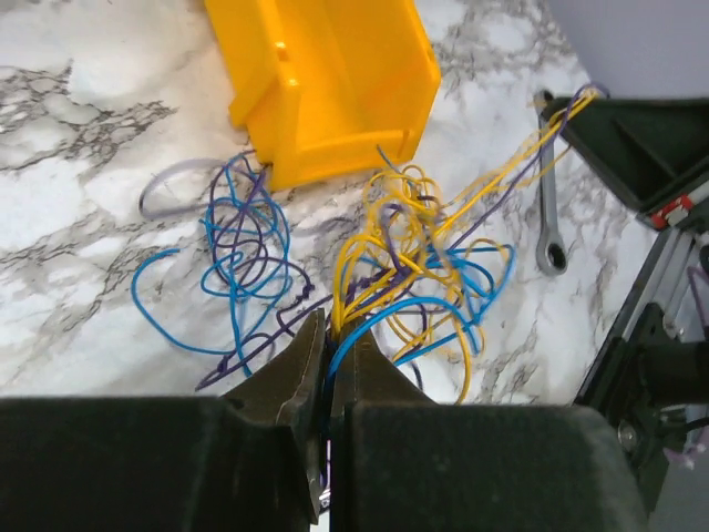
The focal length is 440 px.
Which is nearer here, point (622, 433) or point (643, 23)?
point (622, 433)

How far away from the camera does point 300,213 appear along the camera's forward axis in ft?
0.976

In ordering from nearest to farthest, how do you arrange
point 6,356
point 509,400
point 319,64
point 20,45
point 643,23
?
point 6,356, point 20,45, point 319,64, point 509,400, point 643,23

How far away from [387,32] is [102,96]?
0.186 m

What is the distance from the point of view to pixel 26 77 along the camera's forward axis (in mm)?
229

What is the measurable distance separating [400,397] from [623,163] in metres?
0.234

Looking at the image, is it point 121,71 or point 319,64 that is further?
point 319,64

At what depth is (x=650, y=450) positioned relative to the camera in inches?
17.23

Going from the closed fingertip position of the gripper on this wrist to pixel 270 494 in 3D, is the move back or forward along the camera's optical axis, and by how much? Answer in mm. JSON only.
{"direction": "back", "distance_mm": 95}

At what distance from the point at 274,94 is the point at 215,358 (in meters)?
0.150

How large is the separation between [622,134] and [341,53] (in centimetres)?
21.0

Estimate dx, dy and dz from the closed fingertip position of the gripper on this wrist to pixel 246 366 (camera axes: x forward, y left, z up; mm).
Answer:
(103, 58, -36)

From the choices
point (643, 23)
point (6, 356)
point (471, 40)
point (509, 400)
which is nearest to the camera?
point (6, 356)

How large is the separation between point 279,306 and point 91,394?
0.109m

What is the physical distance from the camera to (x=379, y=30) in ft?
0.992

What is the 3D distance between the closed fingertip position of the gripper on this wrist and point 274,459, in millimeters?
100

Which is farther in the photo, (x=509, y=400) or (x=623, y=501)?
(x=509, y=400)

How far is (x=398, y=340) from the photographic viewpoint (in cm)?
31.4

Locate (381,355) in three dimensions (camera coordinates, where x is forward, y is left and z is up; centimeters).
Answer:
(10.5, -0.6, -2.0)

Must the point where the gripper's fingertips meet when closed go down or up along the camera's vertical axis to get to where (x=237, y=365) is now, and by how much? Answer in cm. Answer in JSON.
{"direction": "down", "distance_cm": 3.4}

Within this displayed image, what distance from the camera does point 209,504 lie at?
0.113ft

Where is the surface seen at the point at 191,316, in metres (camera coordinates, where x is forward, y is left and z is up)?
(0.243, 0.093, -0.025)

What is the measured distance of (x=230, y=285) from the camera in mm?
259

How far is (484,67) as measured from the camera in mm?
464

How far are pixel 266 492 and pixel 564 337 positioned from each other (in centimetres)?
42.6

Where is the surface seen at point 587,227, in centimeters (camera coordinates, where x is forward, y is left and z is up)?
(49.3, -26.3, 5.0)

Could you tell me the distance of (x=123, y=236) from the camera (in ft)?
0.769
